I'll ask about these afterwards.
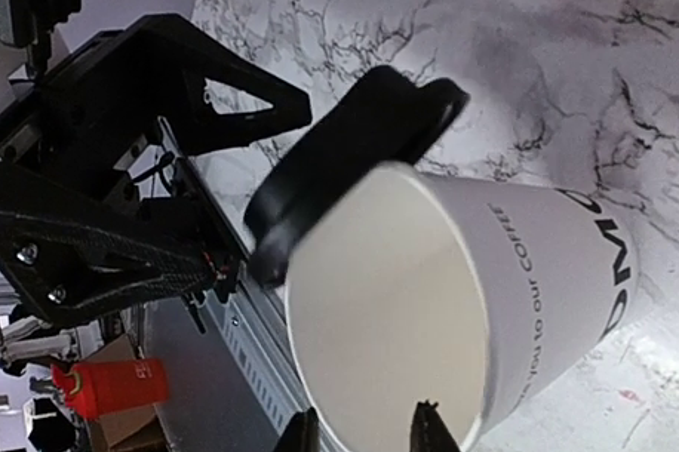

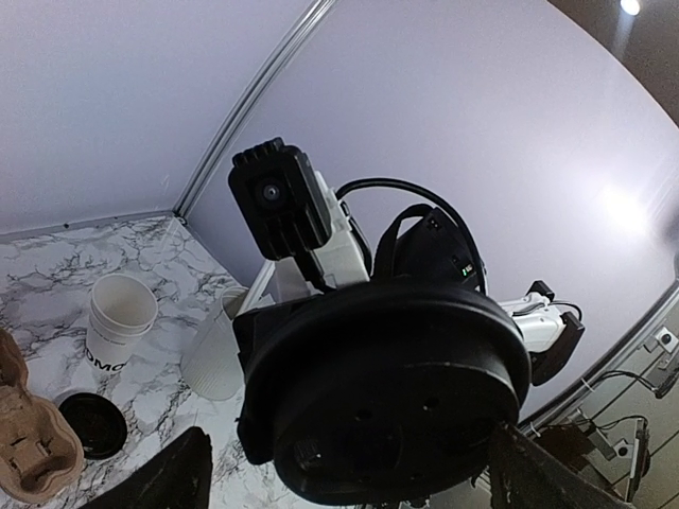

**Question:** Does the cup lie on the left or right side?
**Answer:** left

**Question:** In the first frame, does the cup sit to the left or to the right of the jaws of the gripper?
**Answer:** right

